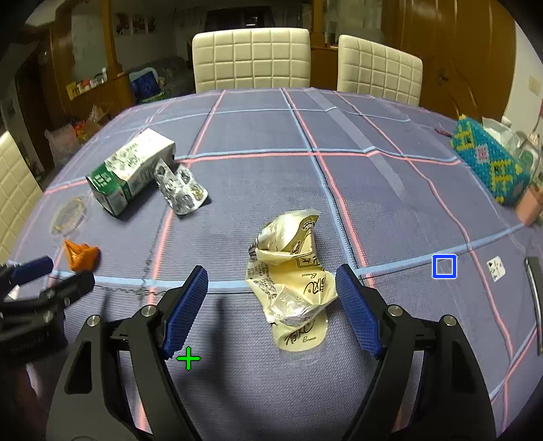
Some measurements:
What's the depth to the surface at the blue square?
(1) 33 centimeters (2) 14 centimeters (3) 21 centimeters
(2)
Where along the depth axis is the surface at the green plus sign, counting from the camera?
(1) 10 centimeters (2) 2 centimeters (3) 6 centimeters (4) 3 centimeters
(1)
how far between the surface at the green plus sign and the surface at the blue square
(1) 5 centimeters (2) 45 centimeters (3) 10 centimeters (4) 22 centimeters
(4)
